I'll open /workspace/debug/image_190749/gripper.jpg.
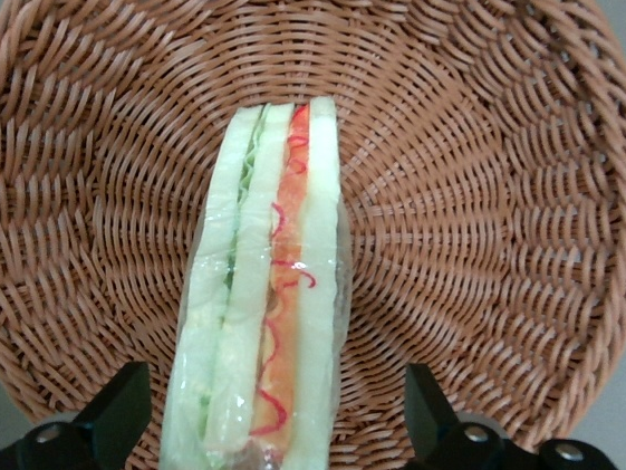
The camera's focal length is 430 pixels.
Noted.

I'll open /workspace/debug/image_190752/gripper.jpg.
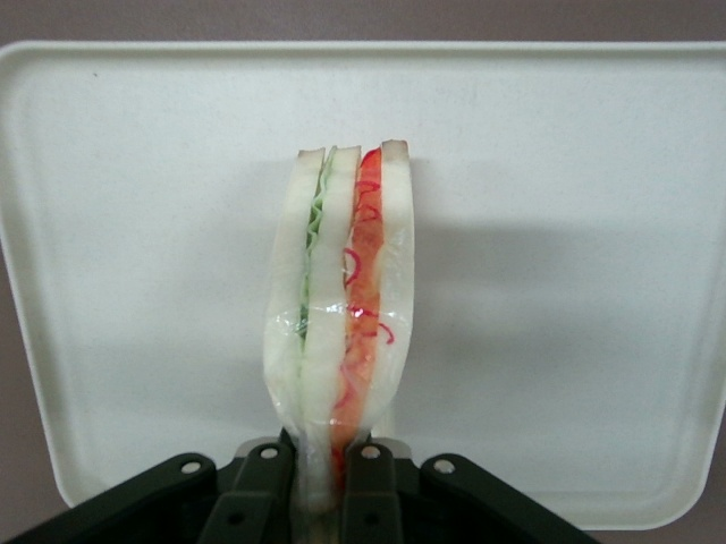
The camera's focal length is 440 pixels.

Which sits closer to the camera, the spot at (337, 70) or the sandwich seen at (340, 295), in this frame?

the sandwich seen at (340, 295)

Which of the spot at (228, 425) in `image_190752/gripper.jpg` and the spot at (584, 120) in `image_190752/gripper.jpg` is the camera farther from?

the spot at (228, 425) in `image_190752/gripper.jpg`

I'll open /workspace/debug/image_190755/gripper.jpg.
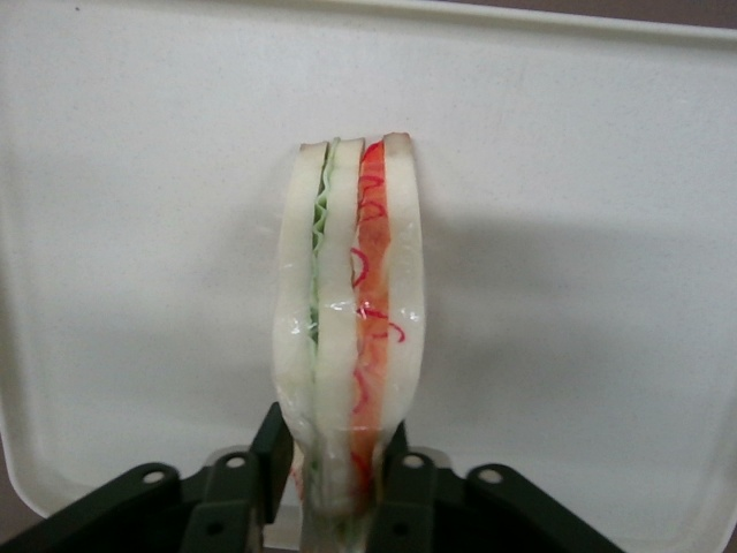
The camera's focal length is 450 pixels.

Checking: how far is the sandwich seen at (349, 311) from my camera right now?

0.132 metres

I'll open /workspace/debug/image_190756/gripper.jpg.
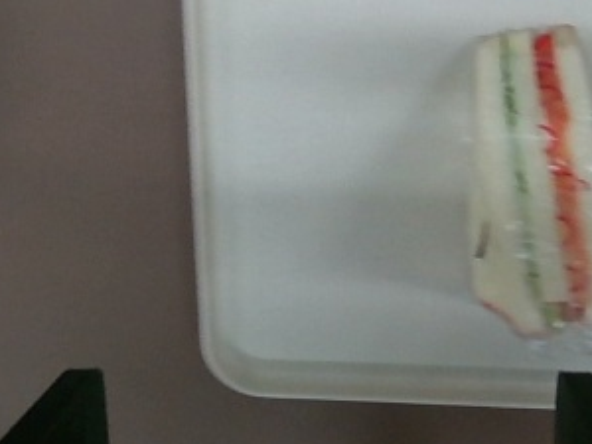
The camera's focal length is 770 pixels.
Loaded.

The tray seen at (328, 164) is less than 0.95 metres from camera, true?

yep

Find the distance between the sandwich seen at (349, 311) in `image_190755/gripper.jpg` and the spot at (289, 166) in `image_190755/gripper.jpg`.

0.089 metres

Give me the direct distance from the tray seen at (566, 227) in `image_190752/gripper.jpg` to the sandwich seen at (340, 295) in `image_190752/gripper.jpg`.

0.147 metres

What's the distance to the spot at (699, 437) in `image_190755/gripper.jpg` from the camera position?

0.225 metres

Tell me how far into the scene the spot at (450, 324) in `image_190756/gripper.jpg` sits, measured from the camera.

0.435 metres

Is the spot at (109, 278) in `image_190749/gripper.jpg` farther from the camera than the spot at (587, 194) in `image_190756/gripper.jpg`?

nope

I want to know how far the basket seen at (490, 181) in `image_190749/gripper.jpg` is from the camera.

0.211 metres

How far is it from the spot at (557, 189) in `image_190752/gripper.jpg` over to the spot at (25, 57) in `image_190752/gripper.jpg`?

0.260 metres

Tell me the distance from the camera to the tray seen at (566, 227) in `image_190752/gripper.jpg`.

0.223 metres

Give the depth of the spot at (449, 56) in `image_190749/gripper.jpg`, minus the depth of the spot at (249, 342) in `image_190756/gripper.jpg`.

-0.257 metres

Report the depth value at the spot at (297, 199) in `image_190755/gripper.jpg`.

0.152 metres

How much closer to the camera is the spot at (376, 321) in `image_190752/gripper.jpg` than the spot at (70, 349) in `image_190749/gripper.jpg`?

0.086 metres

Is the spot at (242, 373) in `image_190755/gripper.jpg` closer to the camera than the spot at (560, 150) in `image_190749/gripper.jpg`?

nope

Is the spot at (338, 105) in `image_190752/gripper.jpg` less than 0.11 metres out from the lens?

nope

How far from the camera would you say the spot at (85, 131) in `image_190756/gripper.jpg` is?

0.421 metres

